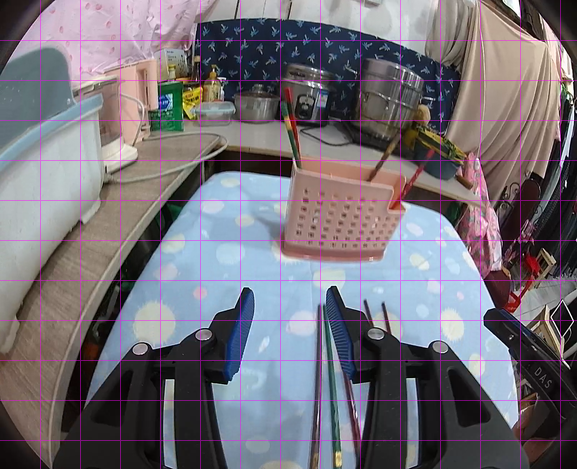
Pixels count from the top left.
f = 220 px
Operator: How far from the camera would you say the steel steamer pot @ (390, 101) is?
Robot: Maybe 641 mm.
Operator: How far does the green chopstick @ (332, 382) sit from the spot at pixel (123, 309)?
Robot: It comes to 288 mm.
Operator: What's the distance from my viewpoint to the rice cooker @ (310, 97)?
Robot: Close to 748 mm.
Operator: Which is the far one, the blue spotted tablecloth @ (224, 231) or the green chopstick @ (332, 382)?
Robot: The more distant is the blue spotted tablecloth.
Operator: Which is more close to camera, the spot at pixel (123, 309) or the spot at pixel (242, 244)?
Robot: Going with the spot at pixel (123, 309).
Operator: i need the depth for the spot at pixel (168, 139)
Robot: The camera is 517 mm from the spot at pixel (168, 139).
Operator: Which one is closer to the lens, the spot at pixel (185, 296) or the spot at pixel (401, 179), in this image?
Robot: The spot at pixel (185, 296) is closer.
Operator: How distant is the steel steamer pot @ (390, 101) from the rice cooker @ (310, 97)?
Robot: Looks like 306 mm.
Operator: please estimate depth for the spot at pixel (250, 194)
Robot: 471 mm or so.
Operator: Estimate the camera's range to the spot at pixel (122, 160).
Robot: Somewhere near 362 mm.
